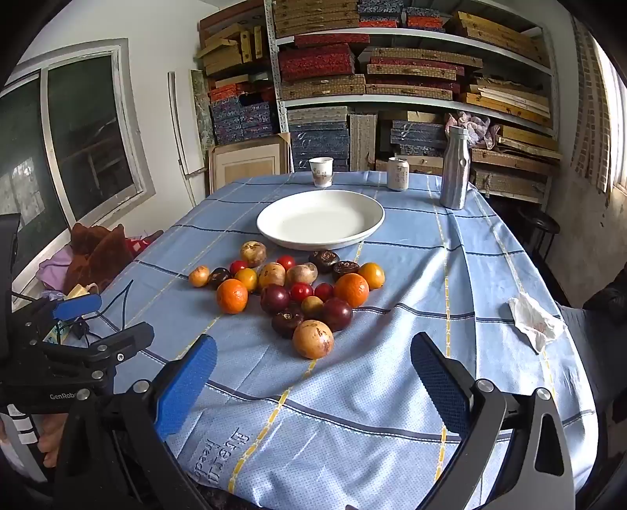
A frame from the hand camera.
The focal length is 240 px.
A string stretched from the blue checked tablecloth at (392, 392) to the can at (398, 173) would measure 577 millimeters.
In this image, the depth of the silver bottle at (455, 169) is roughly 477 millimeters.
In camera coordinates, the can at (398, 173) has a depth of 608 millimeters.
Comparing the blue checked tablecloth at (392, 392) with the paper cup at (321, 172), the nearer to the camera is the blue checked tablecloth.
Of the pair point (238, 369) and point (231, 253), the one farther out is point (231, 253).
Point (436, 86) has a depth from the camera of 1011 millimeters.
